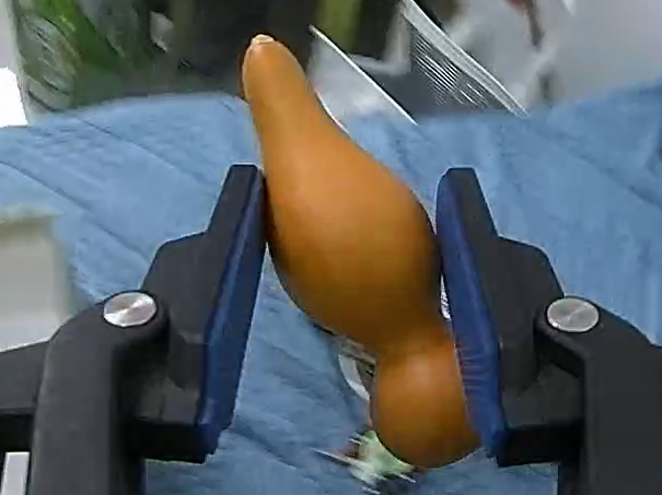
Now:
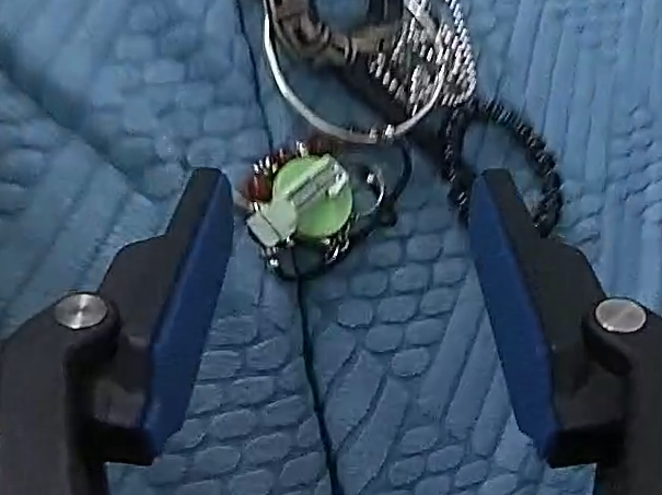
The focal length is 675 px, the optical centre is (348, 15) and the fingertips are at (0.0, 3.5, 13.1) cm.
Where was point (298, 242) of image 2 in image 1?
[384, 477]
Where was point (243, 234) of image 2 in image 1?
[350, 477]
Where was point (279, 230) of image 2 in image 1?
[372, 472]
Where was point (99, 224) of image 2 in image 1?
[263, 483]
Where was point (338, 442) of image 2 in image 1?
out of view
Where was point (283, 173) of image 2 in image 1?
[369, 441]
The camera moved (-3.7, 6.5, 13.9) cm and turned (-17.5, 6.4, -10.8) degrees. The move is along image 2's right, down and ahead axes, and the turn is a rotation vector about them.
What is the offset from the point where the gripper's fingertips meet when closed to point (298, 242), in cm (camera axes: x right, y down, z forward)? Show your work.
In image 1: (384, 477)
Lens distortion: too large to triangulate
Depth ≈ 18.5 cm
Right of the camera ≈ -1.5 cm
Down from the camera ≈ 6.5 cm
From the fingertips = (right, down, depth) − fingertips = (-1.5, 6.5, 18.5) − (0.0, 3.5, 13.1) = (-1.5, 3.0, 5.4) cm
Would the fingertips close on that exact spot? no
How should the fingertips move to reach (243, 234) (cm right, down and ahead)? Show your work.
In image 1: (350, 477)
Lens distortion: too large to triangulate
Depth ≈ 18.4 cm
Right of the camera ≈ -3.0 cm
Down from the camera ≈ 6.3 cm
From the fingertips = (right, down, depth) − fingertips = (-3.0, 6.3, 18.4) − (0.0, 3.5, 13.1) = (-3.0, 2.8, 5.3) cm
Would the fingertips close on that exact spot? no
